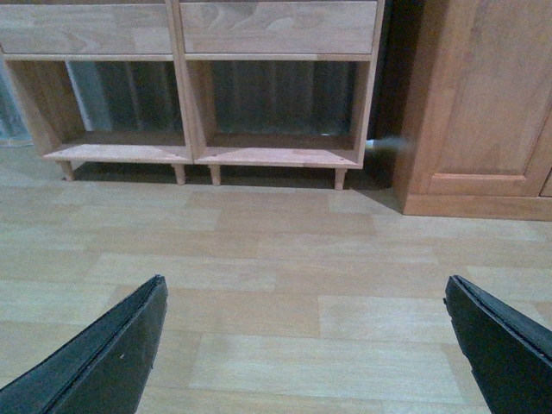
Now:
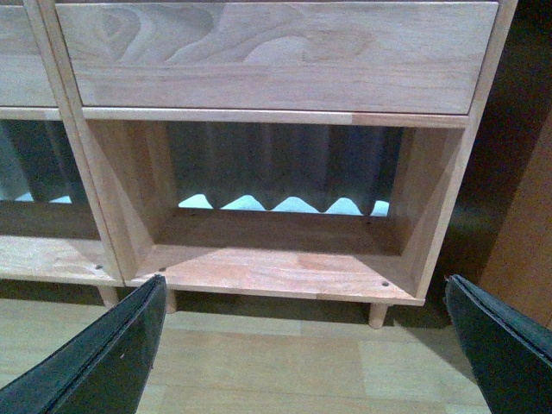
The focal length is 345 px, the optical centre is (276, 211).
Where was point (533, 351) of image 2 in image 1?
on the gripper
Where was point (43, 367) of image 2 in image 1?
on the gripper
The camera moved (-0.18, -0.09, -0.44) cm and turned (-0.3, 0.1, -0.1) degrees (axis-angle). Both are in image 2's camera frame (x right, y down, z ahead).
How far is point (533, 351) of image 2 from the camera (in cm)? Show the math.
Match in image 1: it moves with the camera, so can't triangulate
Estimated depth ≈ 7.1 cm
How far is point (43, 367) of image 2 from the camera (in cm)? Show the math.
Match in image 1: it moves with the camera, so can't triangulate
Estimated depth ≈ 6.5 cm
